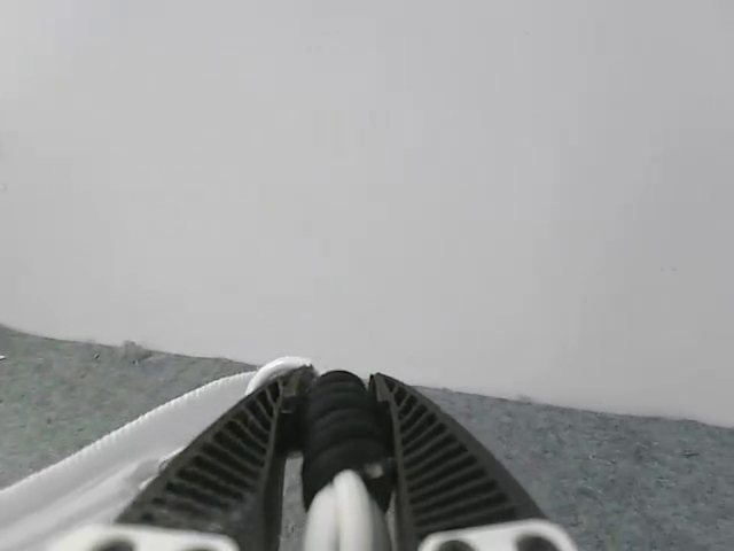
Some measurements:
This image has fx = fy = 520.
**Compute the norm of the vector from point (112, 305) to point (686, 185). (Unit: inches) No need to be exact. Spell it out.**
Twenty-three inches.

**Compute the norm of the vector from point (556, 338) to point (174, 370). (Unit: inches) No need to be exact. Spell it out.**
Sixteen inches.

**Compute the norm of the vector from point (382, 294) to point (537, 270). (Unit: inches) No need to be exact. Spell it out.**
Six inches.

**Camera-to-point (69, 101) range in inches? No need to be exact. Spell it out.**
Twenty inches.

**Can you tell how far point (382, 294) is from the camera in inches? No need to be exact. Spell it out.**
Twenty inches.

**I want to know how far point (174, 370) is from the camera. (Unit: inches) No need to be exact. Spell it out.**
Twenty-two inches.

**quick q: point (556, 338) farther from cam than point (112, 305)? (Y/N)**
N.

